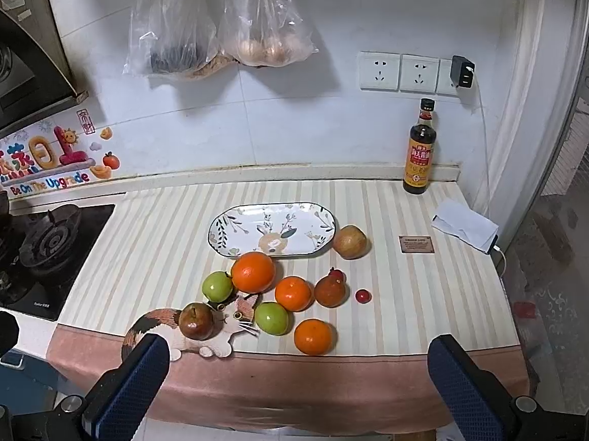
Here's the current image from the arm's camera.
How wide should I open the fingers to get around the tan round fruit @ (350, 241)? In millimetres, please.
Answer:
70 mm
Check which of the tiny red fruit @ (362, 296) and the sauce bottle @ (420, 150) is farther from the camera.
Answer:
The sauce bottle
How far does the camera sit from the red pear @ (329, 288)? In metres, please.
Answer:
0.546 m
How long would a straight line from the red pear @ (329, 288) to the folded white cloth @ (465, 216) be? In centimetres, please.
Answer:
38.4 cm
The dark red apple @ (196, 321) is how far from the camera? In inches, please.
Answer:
20.0 in
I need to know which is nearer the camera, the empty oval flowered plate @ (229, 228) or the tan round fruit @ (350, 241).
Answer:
The tan round fruit
